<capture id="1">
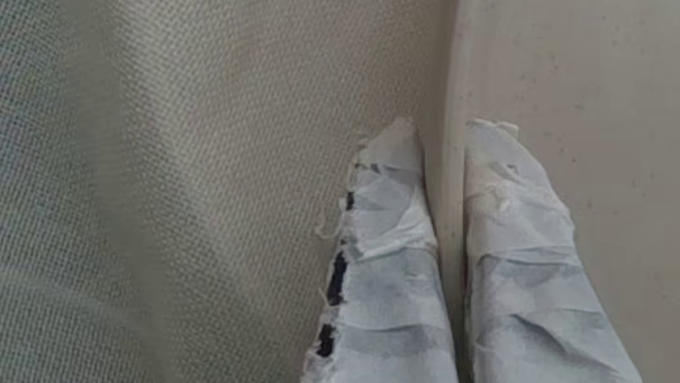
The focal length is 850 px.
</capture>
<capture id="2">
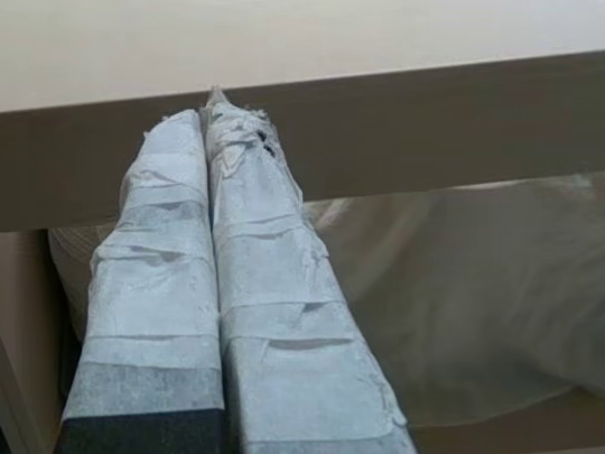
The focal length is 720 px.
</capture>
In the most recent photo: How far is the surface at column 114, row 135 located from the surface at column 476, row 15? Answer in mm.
It's about 228 mm.

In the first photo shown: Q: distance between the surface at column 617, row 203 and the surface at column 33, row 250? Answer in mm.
Approximately 113 mm.

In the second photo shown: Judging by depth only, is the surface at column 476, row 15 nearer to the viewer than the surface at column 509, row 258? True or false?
True.

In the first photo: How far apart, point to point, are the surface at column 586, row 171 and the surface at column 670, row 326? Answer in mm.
Straight line: 44 mm.

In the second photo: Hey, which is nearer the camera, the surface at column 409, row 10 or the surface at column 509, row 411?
It's the surface at column 409, row 10.

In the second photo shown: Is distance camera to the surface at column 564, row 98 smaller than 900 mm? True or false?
True.

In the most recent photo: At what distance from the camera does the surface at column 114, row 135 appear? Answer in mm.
Depth: 393 mm.

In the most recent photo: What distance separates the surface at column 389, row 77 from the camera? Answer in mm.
Approximately 405 mm.

